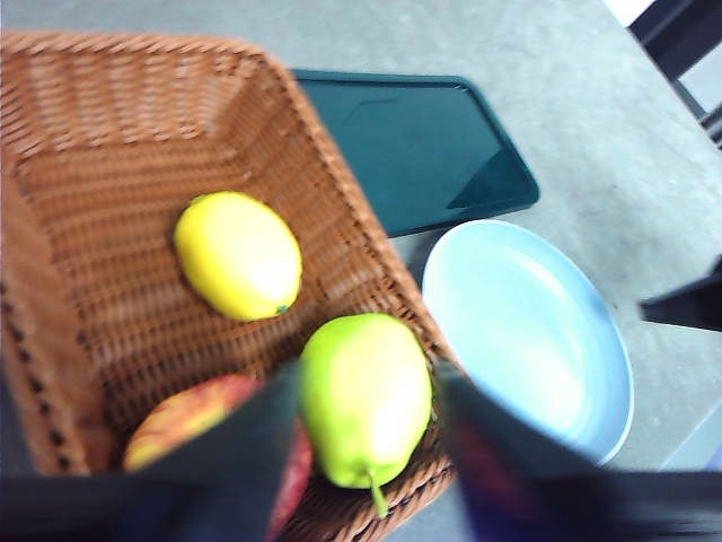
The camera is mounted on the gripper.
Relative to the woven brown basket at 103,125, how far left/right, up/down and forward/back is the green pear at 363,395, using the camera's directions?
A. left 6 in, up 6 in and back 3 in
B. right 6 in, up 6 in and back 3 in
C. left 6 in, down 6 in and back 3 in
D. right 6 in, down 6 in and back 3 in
D.
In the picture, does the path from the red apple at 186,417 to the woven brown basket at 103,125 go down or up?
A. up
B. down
A.
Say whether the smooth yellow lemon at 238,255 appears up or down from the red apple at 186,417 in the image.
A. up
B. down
A.
